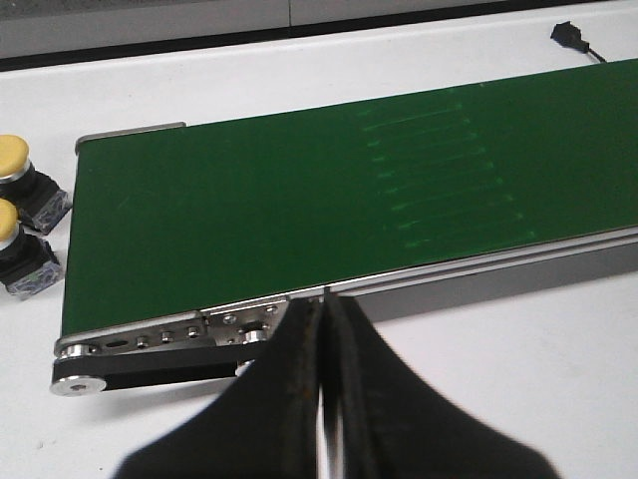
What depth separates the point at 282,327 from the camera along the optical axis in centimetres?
10.0

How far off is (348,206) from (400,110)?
9.8 cm

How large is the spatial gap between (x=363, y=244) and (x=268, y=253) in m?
0.059

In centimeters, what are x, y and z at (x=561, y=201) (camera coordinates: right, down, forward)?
(15.9, -1.1, 32.3)

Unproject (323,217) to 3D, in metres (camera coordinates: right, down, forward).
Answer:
(0.002, 0.000, 0.317)

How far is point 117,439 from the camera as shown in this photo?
0.307 metres

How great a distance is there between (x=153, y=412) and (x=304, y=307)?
9.97 inches

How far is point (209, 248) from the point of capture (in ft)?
0.998

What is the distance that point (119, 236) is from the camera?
31.0 centimetres

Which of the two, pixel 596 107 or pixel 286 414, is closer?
pixel 286 414

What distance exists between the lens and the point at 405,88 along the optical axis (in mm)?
492

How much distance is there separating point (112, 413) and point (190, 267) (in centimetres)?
11.2

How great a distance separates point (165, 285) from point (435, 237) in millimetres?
167

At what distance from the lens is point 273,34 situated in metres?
0.538

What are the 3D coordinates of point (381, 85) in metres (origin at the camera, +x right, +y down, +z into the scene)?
(0.062, -0.133, 0.494)

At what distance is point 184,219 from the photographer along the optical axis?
31.7cm

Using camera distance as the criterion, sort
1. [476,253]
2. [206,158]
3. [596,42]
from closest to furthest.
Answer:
1. [476,253]
2. [206,158]
3. [596,42]

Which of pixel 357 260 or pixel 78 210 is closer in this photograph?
pixel 357 260

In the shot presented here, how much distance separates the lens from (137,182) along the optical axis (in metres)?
0.335

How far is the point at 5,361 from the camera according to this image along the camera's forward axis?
1.099 ft

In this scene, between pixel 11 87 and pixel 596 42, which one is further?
pixel 596 42

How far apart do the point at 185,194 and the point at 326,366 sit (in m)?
0.245

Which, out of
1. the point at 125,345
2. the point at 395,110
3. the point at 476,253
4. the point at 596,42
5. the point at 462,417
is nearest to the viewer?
the point at 462,417
